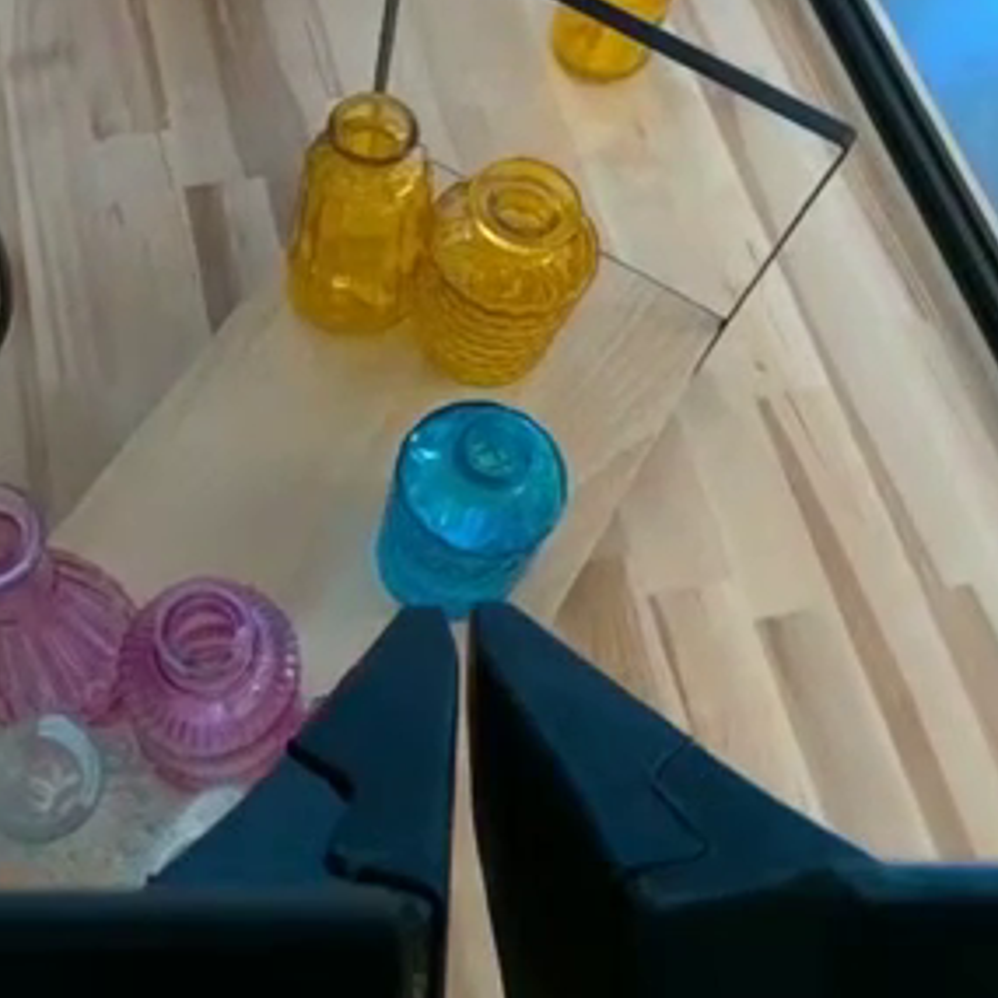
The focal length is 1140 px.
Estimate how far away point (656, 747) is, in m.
0.07
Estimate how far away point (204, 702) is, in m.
0.36
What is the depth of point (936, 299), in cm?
62.1
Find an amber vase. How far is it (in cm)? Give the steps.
Location: (513, 260)
Edge pixels: (437, 231), (568, 312)
Apparent size = sqrt((568 - 437)**2 + (312 - 231)**2) = 154 px
Actual size ~ 6.3 cm
Distance = focal length * actual size / apparent size = 1140 * 6.3 / 154 = 46.6 cm
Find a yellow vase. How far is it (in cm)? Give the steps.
Location: (365, 197)
Edge pixels: (301, 205), (429, 224)
Apparent size = sqrt((429 - 301)**2 + (224 - 205)**2) = 129 px
Actual size ~ 5.4 cm
Distance = focal length * actual size / apparent size = 1140 * 5.4 / 129 = 47.7 cm
